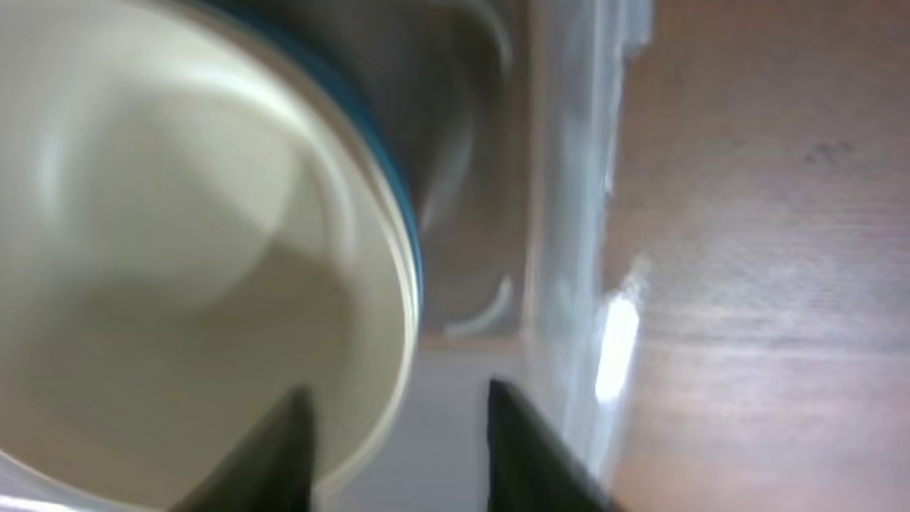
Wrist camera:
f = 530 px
fingertip offset to the container at 479,25 (inches) = 1.3 right / 2.2 up / 4.9 forward
